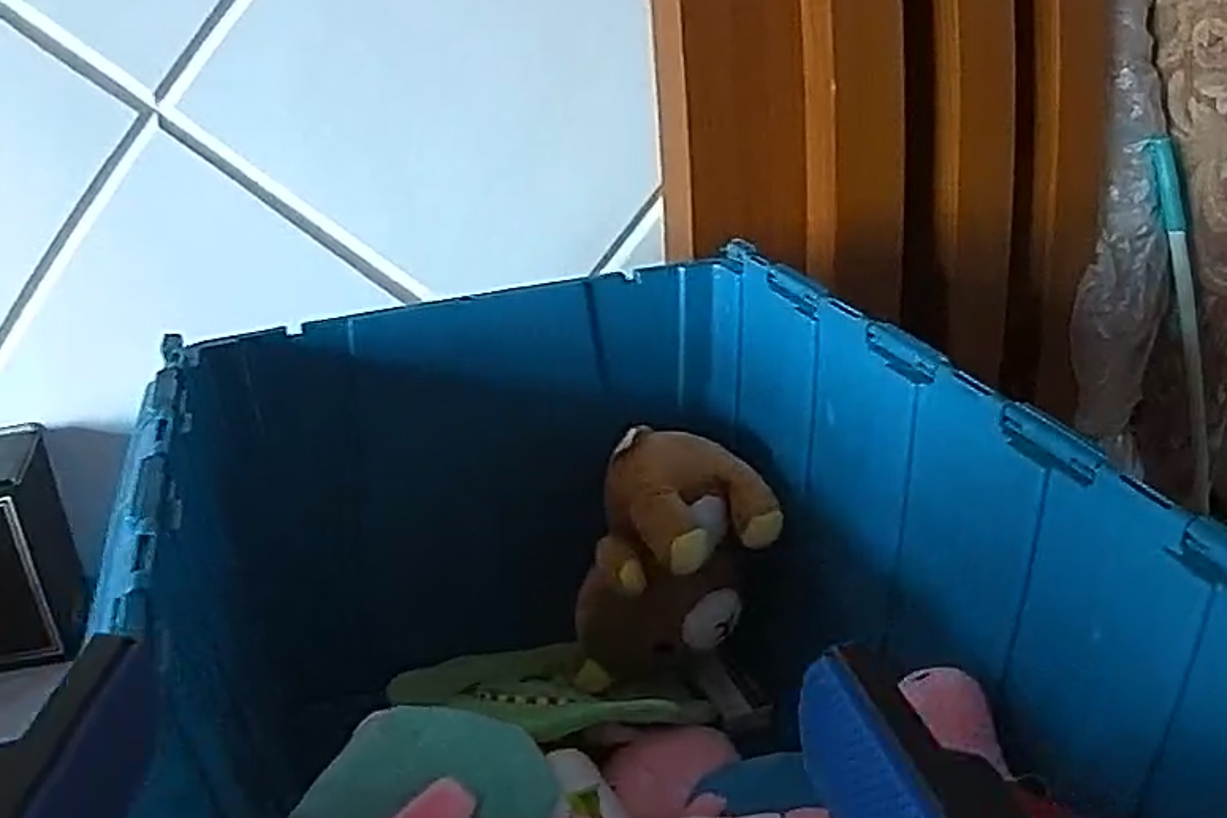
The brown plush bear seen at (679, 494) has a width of eleven centimetres.
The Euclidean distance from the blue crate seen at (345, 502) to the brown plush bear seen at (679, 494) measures twenty-three centimetres.
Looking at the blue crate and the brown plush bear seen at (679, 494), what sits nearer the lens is the brown plush bear.
